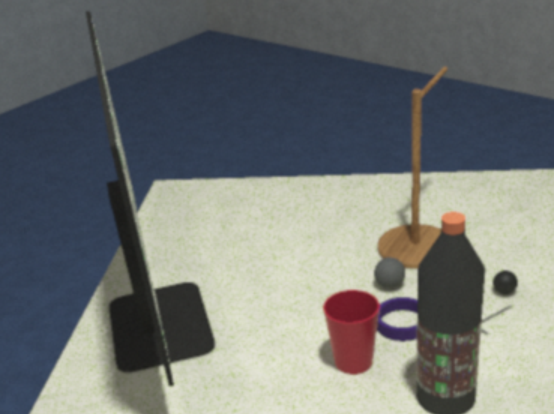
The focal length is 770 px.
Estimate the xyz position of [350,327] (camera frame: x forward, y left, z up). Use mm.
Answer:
(1137, -109, -180)

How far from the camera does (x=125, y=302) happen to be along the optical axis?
1417 mm

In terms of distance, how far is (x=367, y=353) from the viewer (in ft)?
3.863

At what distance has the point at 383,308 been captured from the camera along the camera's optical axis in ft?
4.301

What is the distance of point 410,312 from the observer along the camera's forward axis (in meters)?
1.323

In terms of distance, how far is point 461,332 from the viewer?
1022mm

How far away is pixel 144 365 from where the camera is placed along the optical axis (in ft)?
4.115

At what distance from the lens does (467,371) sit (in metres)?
1.061

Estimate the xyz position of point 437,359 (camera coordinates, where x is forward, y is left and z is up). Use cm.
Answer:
(105.1, -22.2, -21.0)

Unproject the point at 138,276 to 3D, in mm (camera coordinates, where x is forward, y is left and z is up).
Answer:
(1270, 228, -115)

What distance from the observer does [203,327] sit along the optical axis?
132.7 centimetres

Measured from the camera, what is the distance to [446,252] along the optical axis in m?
0.987
